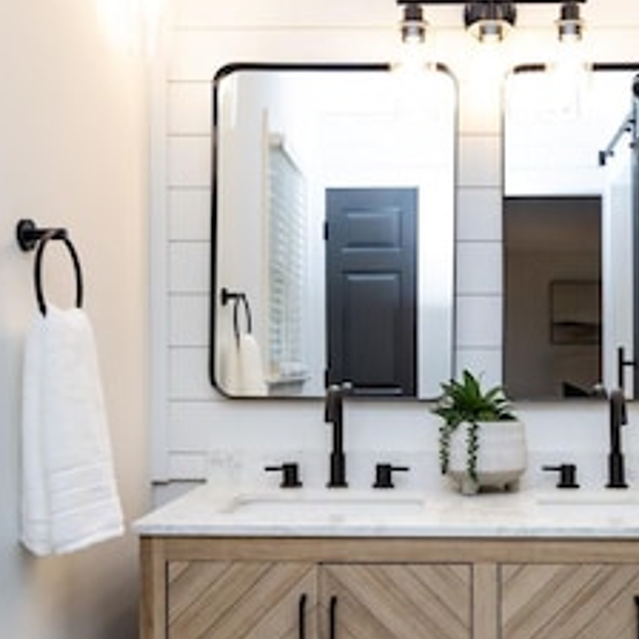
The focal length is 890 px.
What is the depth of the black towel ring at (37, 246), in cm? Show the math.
Edges: (18, 220), (47, 310)
Real span ≈ 16.6 cm
Span in the image = √((47 − 18)² + (310 − 220)²) = 95 px
Distance = focal length × real span ÷ span in the image = 890 × 16.6 ÷ 95 = 155.5 cm
